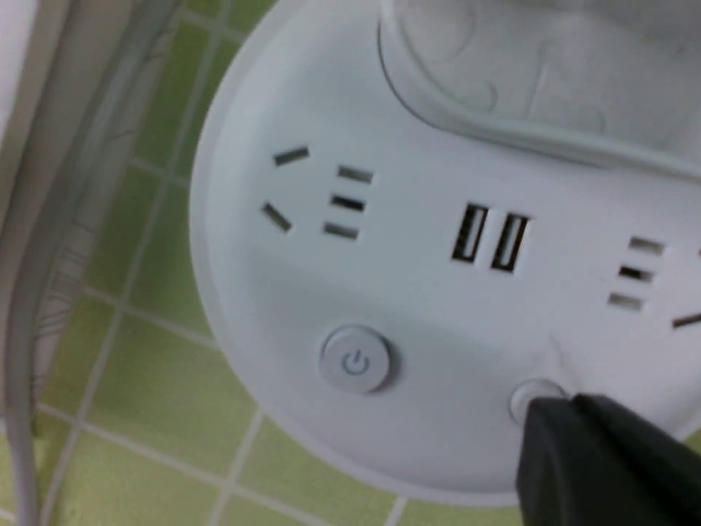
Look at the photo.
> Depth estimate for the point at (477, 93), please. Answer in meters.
The point at (477, 93) sits 0.137 meters from the camera.
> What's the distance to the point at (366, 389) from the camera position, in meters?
The point at (366, 389) is at a depth of 0.149 meters.
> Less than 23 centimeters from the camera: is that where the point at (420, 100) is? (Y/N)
Y
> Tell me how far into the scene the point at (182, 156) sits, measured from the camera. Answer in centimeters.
From where the picture was taken, the point at (182, 156) is about 17.2 centimeters away.
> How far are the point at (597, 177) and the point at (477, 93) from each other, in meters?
The actual distance between the point at (597, 177) and the point at (477, 93) is close to 0.030 meters.
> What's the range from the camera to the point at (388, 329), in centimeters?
In this image, the depth of the point at (388, 329) is roughly 14.8 centimeters.
